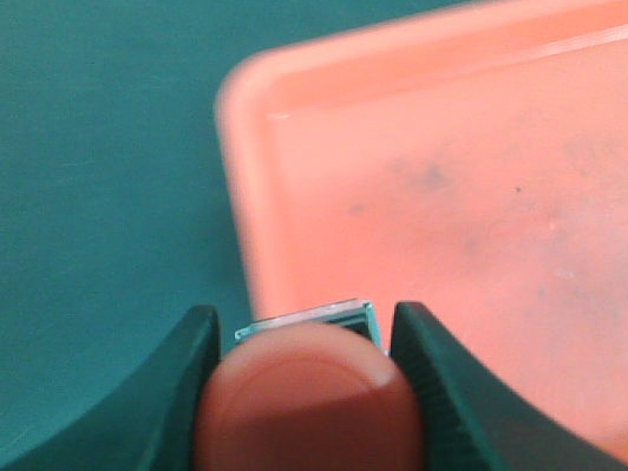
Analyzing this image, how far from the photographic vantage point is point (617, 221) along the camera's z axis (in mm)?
319

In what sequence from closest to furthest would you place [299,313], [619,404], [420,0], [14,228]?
1. [299,313]
2. [619,404]
3. [14,228]
4. [420,0]

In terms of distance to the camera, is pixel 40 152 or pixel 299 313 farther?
pixel 40 152

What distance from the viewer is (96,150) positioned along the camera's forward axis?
352mm

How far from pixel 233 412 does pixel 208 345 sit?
14mm

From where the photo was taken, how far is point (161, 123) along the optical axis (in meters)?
0.35

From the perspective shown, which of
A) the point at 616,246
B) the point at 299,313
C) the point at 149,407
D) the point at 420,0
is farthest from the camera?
the point at 420,0

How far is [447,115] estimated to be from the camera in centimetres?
34.2

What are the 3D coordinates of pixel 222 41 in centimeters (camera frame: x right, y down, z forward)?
(-5.8, -12.4, 36.7)

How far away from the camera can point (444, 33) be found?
325mm

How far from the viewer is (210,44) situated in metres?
0.37

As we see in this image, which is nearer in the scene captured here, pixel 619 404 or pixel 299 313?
pixel 299 313

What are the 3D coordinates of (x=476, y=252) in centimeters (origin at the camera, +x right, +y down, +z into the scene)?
(8.8, 0.9, 31.8)

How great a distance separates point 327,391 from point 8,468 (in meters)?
0.04

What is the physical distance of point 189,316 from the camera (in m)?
0.11

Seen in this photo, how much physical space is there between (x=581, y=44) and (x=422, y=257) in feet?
0.55

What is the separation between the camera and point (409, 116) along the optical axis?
34.3 centimetres

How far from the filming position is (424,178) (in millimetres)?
332

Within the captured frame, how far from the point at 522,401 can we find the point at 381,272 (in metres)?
0.23

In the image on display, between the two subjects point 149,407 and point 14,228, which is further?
point 14,228

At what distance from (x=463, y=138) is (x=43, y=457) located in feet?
1.00

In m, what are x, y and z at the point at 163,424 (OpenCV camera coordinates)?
(-0.019, 0.024, 0.077)
